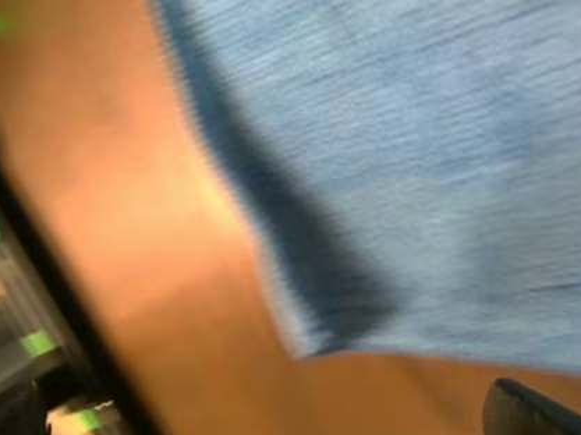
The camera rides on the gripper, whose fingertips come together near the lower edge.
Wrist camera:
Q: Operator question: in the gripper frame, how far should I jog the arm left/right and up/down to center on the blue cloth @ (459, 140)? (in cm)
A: 5.7 centimeters right and 4.6 centimeters up.
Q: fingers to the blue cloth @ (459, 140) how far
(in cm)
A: 9.4 centimeters.
